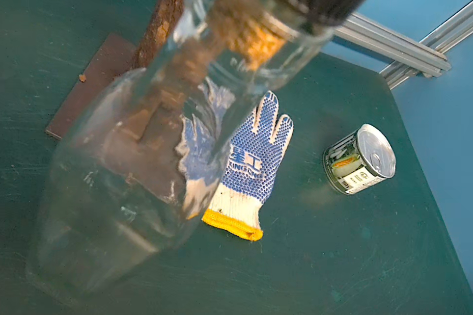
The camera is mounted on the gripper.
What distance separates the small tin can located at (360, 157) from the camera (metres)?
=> 0.415 m.
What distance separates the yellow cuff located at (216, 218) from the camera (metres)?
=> 0.328 m.
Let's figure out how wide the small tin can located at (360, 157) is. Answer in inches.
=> 3.6 in.
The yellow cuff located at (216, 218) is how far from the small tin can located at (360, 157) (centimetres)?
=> 20.9 cm.
